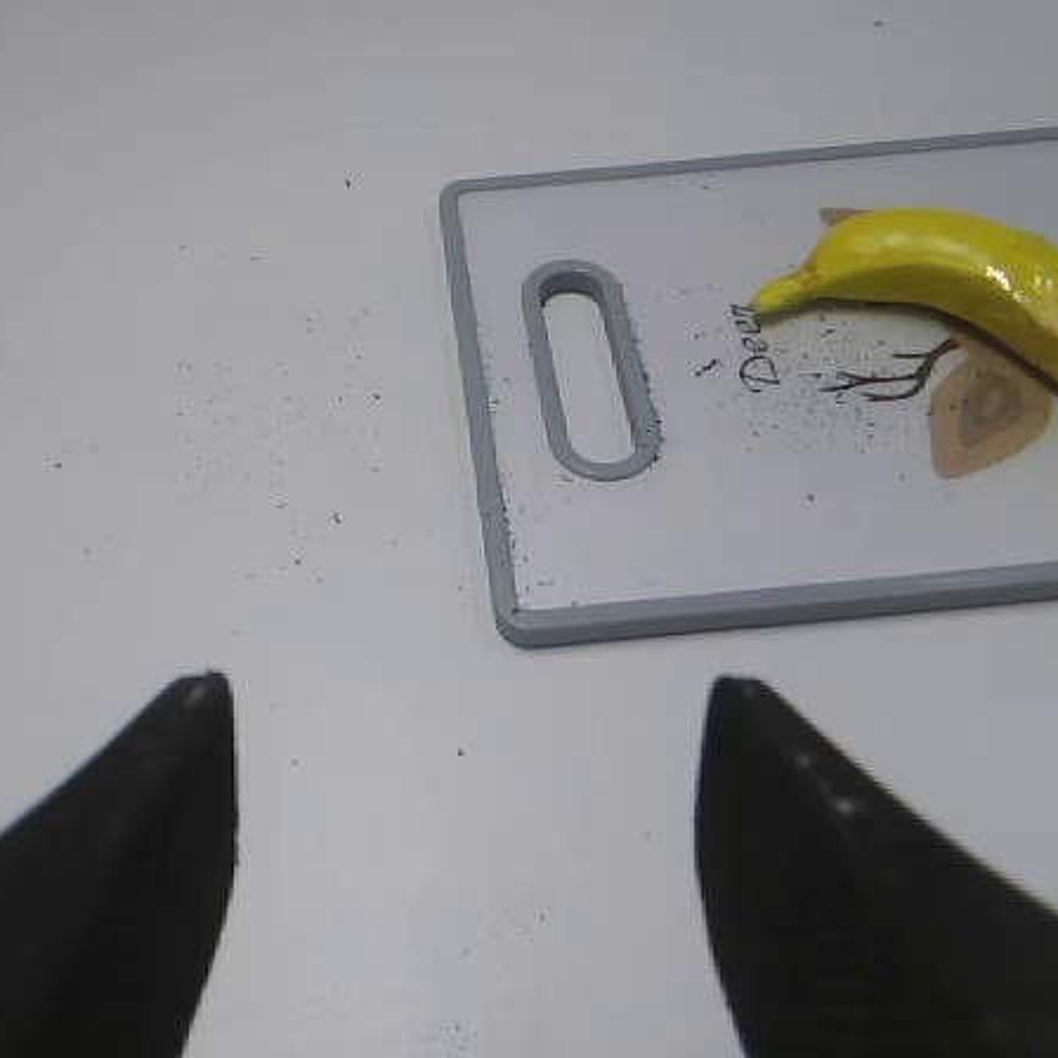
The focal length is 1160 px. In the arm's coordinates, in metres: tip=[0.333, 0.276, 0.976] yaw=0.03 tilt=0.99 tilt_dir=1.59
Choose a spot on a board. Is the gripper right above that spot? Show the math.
Board: at (499, 539)
Going straight down, the gripper lands: below the picture
Offset right in the picture ≈ 0.018 m
Offset up in the picture ≈ 0.167 m
Picture right, in the arm's axes = (cos(yaw), sin(yaw)) = (cos(0.03), sin(0.03)) = (1.000, 0.030)
Picture up, in the arm's axes = (-sin(yaw), cos(yaw)) = (-0.030, 1.000)
Move = offset right · picture right + offset up · picture up = 0.018 · (1.000, 0.030) + 0.167 · (-0.030, 1.000) = (0.013, 0.168) m
New position = tip + move = (0.333, 0.276) + (0.013, 0.168) = (0.346, 0.444) m
Distance to move = √(0.013² + 0.168²) = 0.169 m
Lined up (within 0.02 m)? 0.169 ≥ 0.02, so no
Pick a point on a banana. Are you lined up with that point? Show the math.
Banana: at (1007, 303)
Going straight down, the gripper lands: below the picture
Offset right in the picture ≈ 0.202 m
Offset up in the picture ≈ 0.252 m
Picture right, in the arm's axes = (cos(yaw), sin(yaw)) = (cos(0.03), sin(0.03)) = (1.000, 0.030)
Picture up, in the arm's axes = (-sin(yaw), cos(yaw)) = (-0.030, 1.000)
Move = offset right · picture right + offset up · picture up = 0.202 · (1.000, 0.030) + 0.252 · (-0.030, 1.000) = (0.194, 0.258) m
New position = tip + move = (0.333, 0.276) + (0.194, 0.258) = (0.527, 0.534) m
Distance to move = √(0.194² + 0.258²) = 0.323 m
Lined up (within 0.02 m)? 0.323 ≥ 0.02, so no
